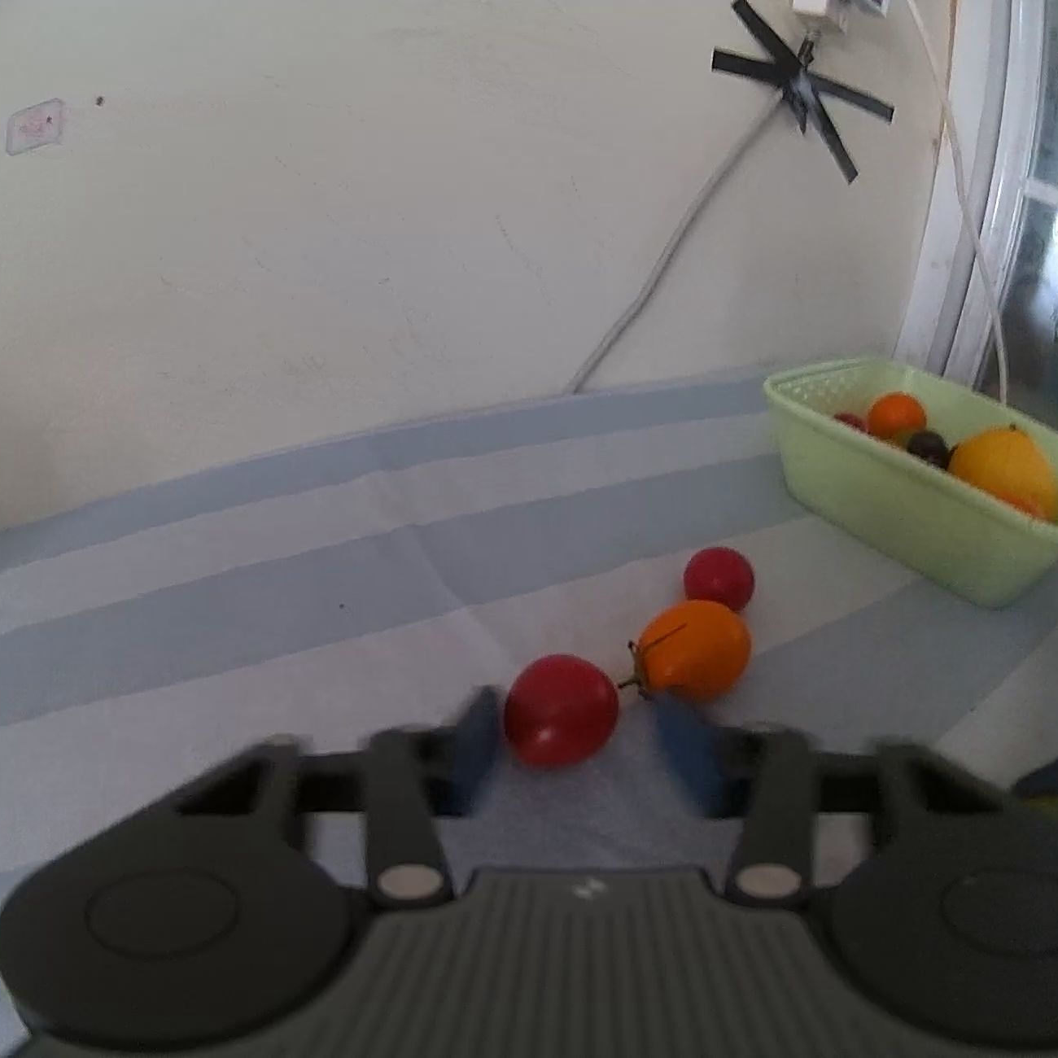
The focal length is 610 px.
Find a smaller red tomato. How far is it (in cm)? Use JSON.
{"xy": [719, 576], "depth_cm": 20.1}
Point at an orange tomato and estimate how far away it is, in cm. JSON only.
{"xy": [694, 649], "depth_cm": 16.5}
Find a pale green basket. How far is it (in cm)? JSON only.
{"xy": [899, 520], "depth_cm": 23.6}
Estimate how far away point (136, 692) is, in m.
0.156
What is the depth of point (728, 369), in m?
0.473
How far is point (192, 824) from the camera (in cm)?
6.2
